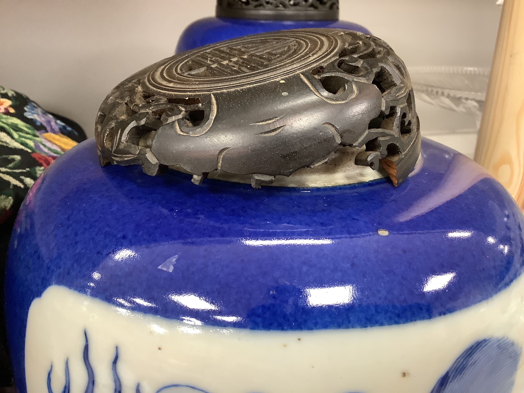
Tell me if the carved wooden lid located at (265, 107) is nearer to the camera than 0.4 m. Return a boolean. True
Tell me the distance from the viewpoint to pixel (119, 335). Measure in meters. Approximately 0.228 m
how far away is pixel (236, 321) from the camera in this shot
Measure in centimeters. Approximately 22.0 cm
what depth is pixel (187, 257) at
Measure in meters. Approximately 0.227 m
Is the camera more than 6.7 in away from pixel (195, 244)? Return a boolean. True
